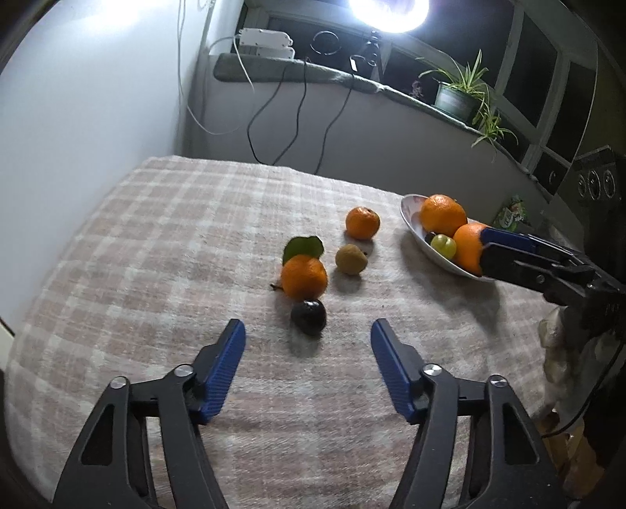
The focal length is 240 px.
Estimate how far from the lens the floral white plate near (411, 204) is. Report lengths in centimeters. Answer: 32.3 cm
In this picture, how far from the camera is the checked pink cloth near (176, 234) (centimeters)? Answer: 20.9 cm
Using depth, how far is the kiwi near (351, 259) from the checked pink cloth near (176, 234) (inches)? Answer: 6.7 in
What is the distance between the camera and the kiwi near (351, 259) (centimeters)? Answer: 21.5 cm
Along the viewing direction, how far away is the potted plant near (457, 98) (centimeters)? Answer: 53.0 cm
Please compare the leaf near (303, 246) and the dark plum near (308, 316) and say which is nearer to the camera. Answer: the dark plum
